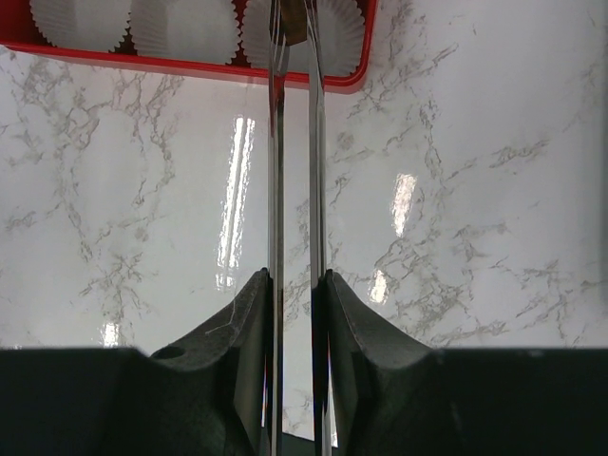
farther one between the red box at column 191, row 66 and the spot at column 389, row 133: spot at column 389, row 133
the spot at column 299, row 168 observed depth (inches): 11.4
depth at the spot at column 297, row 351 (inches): 13.1
